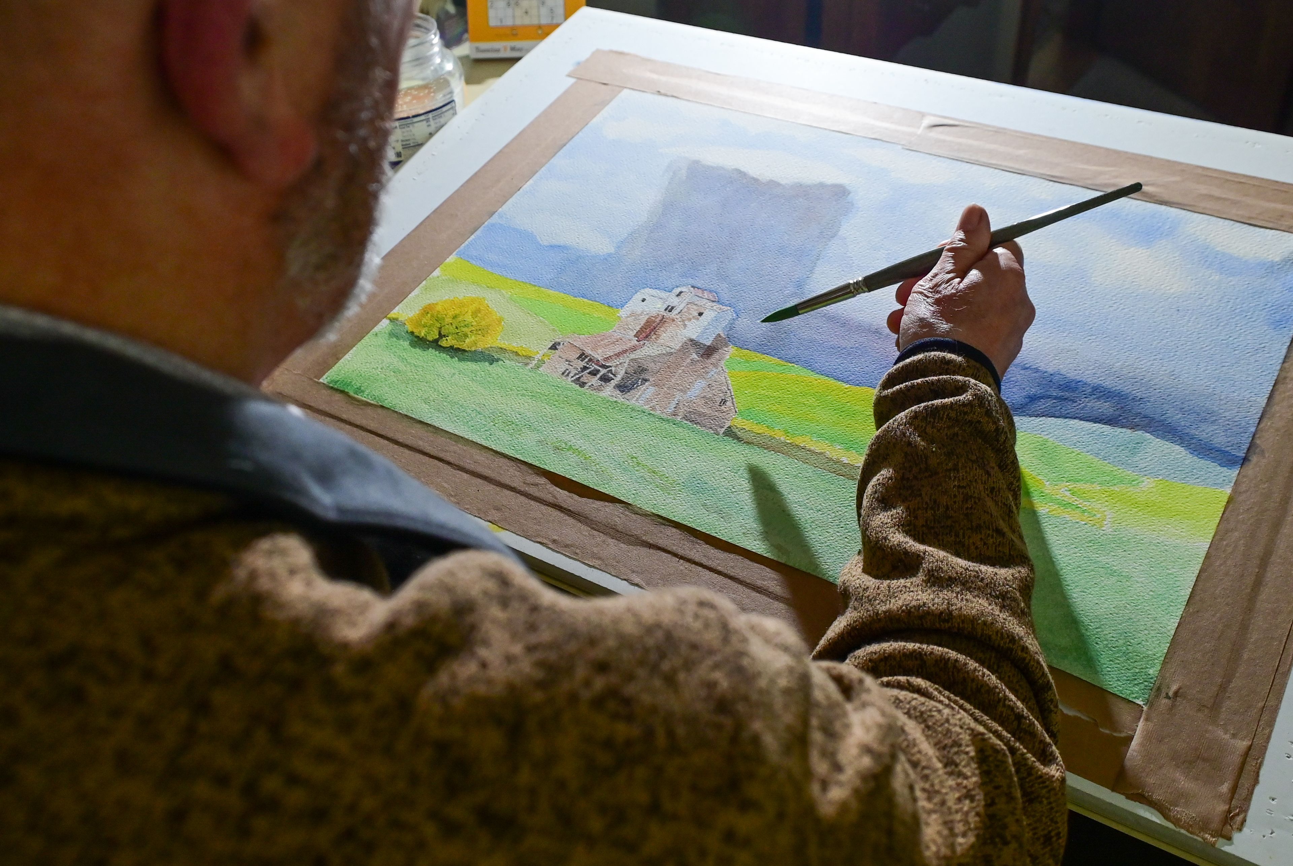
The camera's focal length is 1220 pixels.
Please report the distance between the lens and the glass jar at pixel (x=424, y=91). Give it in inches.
approx. 41.0 in
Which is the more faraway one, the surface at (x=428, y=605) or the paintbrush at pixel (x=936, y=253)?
the paintbrush at pixel (x=936, y=253)
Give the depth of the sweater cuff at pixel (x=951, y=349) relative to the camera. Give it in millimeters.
approx. 717 mm
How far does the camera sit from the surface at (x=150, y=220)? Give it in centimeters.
approx. 47.5 cm
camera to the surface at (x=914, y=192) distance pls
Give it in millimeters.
approx. 903 mm
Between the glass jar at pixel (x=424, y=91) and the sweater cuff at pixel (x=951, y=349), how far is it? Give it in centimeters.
approx. 54.7 cm
